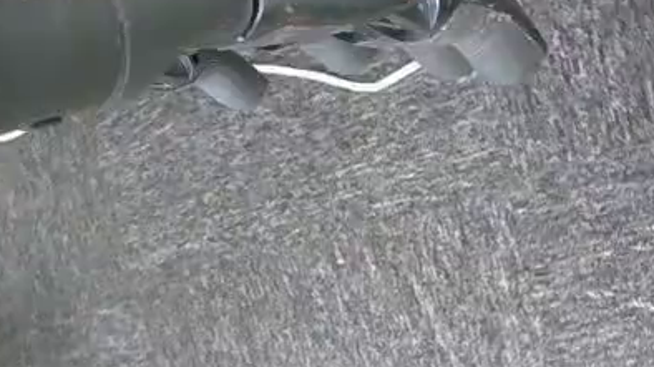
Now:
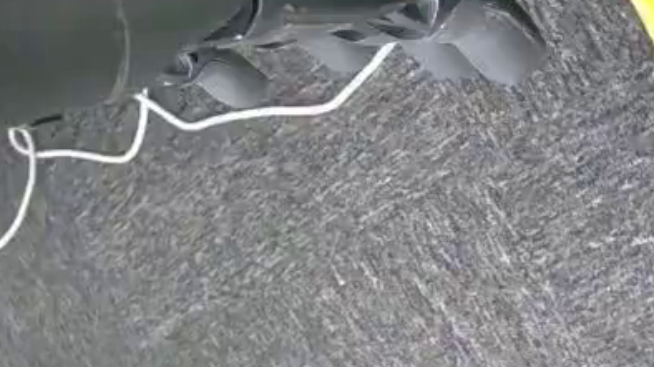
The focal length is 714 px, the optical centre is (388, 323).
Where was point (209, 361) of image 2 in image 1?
[194, 299]
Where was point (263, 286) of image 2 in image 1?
[263, 243]
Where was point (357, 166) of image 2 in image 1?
[384, 154]
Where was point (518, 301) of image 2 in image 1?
[505, 327]
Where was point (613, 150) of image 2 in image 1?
[636, 209]
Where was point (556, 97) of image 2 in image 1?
[596, 142]
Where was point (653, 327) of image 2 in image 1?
out of view
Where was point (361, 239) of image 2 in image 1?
[369, 226]
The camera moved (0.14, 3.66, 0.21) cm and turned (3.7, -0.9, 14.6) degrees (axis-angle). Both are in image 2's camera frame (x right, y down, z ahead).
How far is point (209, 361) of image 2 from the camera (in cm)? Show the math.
Match in image 1: (194, 299)
Lens distortion: small
Without the rotation = (194, 299) rotated by (-3.7, 0.9, -14.6) degrees = (212, 393)
Disparity in y = 393 − 361 = 32 px
Pixels from centre = 393 − 323 = 70 px
Depth = (focal length × move down − pixels from centre × move ahead) / disparity = (714 × 3.66 − 70 × 0.21) / 32 = (2613.24 − 14.7) / 32 = 2598.54 / 32 = 81.2 cm
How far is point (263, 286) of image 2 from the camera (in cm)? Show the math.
Match in image 1: (263, 243)
Lens distortion: small
Without the rotation = (263, 243) rotated by (-3.7, 0.9, -14.6) degrees = (265, 321)
Disparity in y = 321 − 286 = 35 px
Pixels from centre = 321 − 323 = -2 px
Depth = (focal length × move down − pixels from centre × move ahead) / disparity = (714 × 3.66 − (-2) × 0.21) / 35 = (2613.24 − (-0.42)) / 35 = 2613.66 / 35 = 74.7 cm
